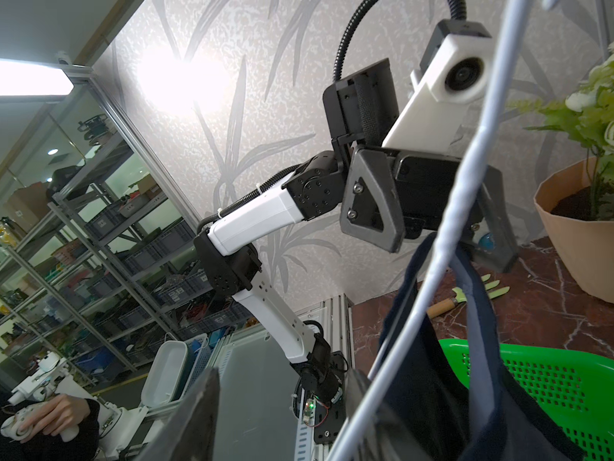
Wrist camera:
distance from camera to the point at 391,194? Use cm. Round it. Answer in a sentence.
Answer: The camera is separated from the point at 391,194 by 18 cm.
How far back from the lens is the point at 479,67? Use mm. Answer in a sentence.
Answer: Relative to the camera, the point at 479,67 sits at a depth of 180 mm.
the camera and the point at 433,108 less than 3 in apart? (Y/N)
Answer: N.
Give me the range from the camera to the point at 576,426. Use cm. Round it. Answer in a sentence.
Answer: The point at 576,426 has a depth from the camera of 39 cm.
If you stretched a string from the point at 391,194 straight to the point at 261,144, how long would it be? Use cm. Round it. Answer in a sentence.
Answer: The direct distance between the point at 391,194 and the point at 261,144 works out to 59 cm.
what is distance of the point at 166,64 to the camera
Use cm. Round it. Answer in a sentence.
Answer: The distance between the lens and the point at 166,64 is 63 cm.
